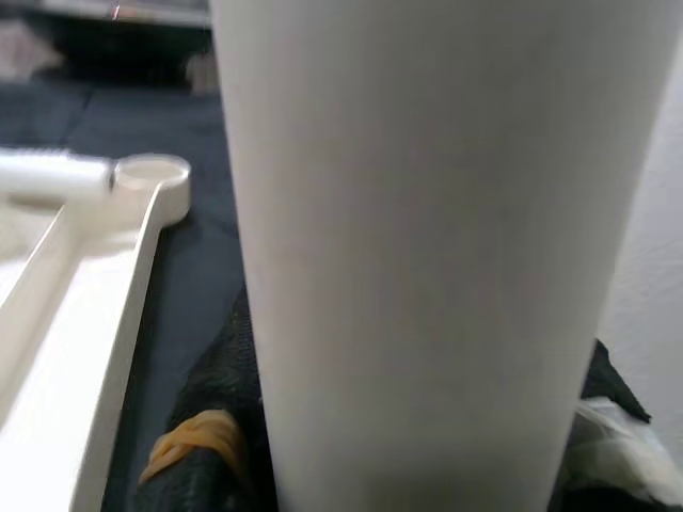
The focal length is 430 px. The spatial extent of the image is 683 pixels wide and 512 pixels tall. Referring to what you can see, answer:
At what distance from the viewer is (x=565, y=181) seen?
4.5 cm

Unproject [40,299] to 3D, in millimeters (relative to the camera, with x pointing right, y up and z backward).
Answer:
(-165, -25, -237)

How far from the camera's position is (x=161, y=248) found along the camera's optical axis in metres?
0.29

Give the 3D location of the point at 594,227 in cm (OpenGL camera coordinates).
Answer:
(2.9, 0.3, -4.8)

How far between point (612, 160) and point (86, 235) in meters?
0.32

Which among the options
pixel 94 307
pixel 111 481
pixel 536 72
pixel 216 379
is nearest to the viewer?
pixel 536 72

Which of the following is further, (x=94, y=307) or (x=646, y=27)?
(x=94, y=307)

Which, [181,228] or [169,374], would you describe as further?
[181,228]

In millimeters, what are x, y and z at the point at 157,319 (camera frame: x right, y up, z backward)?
(-98, -36, -233)

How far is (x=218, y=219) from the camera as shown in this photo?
326 millimetres

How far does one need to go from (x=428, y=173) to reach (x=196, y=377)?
0.148ft

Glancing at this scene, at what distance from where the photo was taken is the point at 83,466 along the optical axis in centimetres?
15.5

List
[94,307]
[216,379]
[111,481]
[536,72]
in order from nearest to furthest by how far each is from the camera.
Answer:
[536,72], [216,379], [111,481], [94,307]

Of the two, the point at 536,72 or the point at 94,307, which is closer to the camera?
the point at 536,72

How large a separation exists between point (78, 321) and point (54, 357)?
0.97 inches

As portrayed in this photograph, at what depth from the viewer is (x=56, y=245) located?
263mm

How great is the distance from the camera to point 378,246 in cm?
4.7

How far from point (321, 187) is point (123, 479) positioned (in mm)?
170

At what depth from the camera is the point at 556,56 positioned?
0.133 ft

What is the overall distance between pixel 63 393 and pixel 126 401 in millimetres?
35

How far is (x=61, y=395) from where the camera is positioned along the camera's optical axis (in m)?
0.20

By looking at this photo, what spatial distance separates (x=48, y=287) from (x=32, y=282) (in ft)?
0.04

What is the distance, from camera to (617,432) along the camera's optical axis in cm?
6.0
